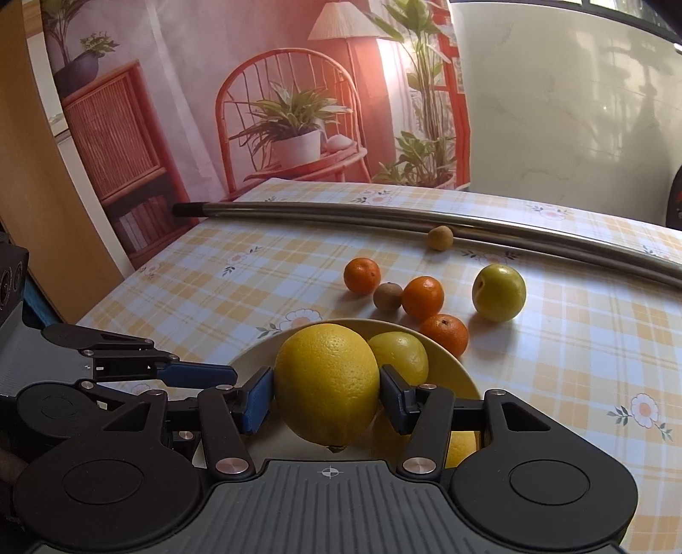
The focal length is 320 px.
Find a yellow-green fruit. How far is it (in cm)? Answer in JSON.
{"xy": [325, 366], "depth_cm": 12.3}
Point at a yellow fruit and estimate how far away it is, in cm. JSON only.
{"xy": [441, 237], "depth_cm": 32.2}
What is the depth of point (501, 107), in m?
0.966
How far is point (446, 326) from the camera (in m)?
0.214
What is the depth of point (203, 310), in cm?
34.4
